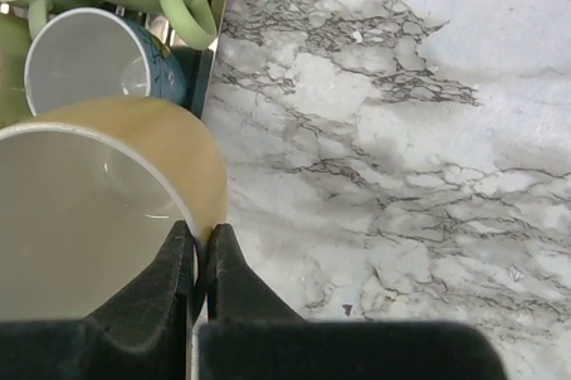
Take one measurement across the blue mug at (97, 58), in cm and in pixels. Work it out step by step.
True size ≈ 8.5 cm
Edge pixels: (25, 63), (170, 53)
Apparent size = √((170 - 25)² + (63 - 53)²) = 145 px
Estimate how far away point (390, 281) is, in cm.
35.4
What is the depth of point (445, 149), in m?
0.333
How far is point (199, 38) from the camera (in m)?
0.288
